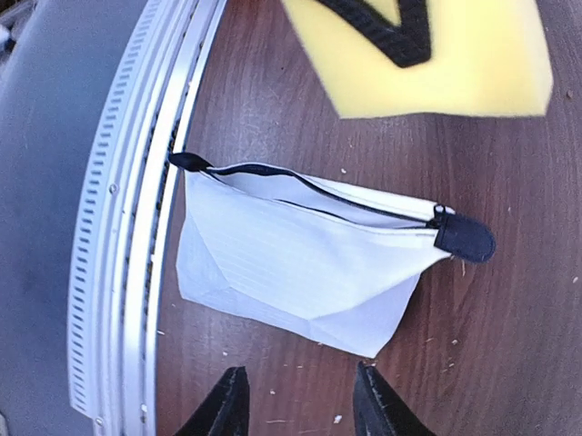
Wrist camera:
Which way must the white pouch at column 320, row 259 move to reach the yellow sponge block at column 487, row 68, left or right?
right
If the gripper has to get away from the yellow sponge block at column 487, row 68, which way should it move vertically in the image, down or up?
down
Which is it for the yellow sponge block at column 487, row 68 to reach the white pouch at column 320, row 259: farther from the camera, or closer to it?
farther
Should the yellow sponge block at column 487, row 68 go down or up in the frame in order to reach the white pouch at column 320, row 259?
down
